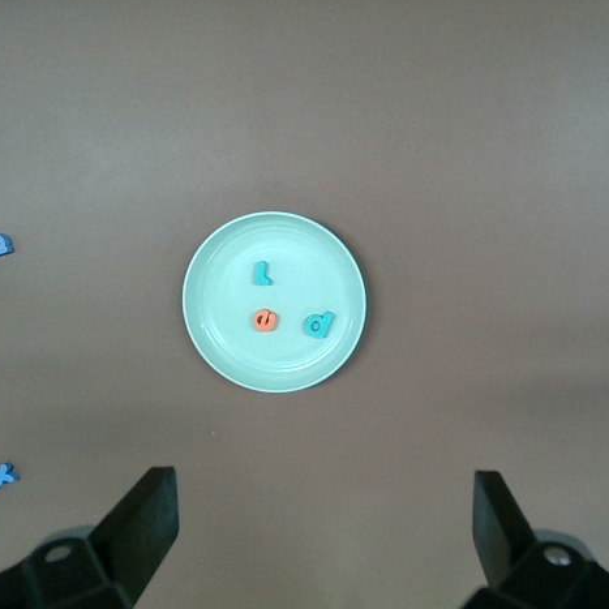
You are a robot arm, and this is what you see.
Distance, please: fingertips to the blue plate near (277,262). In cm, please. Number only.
41.7
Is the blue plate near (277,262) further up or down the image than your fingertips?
up
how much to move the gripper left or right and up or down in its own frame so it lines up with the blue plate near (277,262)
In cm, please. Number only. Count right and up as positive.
-8.1, 5.2
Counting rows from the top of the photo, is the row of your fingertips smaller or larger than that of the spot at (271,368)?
larger
